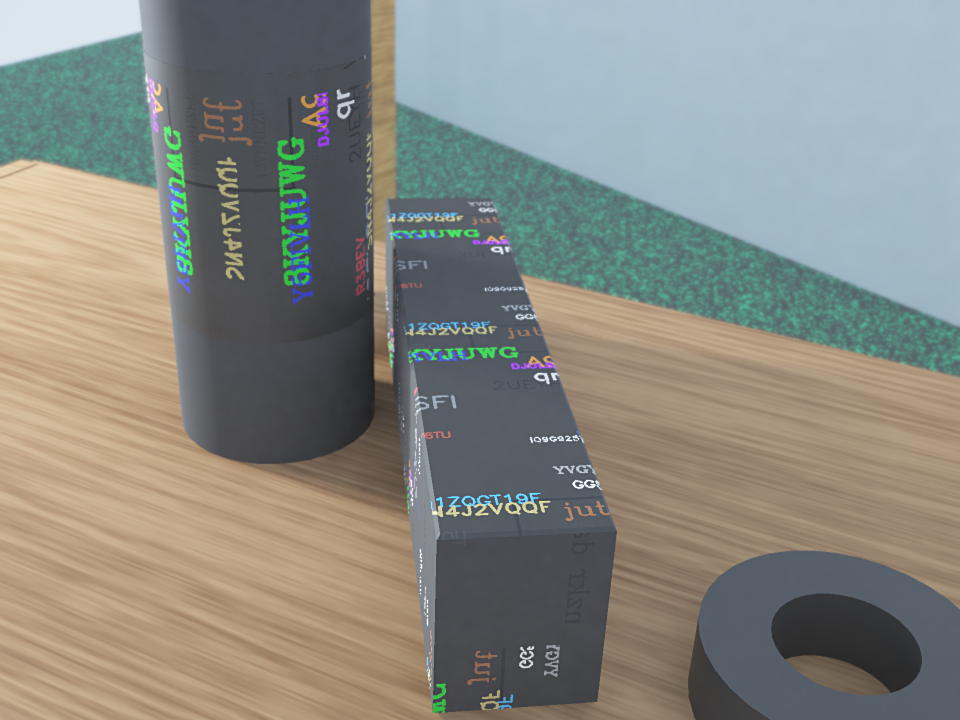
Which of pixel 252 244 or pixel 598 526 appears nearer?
pixel 598 526

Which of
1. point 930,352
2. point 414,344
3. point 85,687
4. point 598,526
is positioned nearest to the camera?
point 598,526

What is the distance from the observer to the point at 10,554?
296 millimetres

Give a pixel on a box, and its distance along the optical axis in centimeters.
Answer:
(491,470), 25.1 centimeters

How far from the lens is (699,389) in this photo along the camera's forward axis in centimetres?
38.5

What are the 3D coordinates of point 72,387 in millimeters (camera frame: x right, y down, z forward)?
(-132, 9, 371)

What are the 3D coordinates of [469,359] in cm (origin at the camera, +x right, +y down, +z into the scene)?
(-0.3, 0.0, 29.5)

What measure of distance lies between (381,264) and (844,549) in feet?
0.741

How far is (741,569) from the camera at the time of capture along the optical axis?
27.2 cm

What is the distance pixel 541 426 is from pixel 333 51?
0.108 m

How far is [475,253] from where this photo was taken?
355mm

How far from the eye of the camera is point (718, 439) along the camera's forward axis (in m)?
0.357

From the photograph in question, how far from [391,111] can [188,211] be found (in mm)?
3110

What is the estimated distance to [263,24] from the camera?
10.88 inches

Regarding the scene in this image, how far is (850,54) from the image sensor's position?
335.1 cm

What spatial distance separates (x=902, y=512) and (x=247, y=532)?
0.184 meters

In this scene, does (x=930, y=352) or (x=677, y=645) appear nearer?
(x=677, y=645)

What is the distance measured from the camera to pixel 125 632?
10.74 inches
